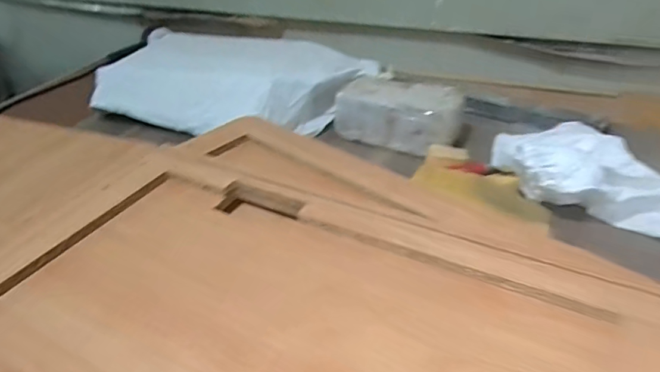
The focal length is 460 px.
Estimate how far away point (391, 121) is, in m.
0.851
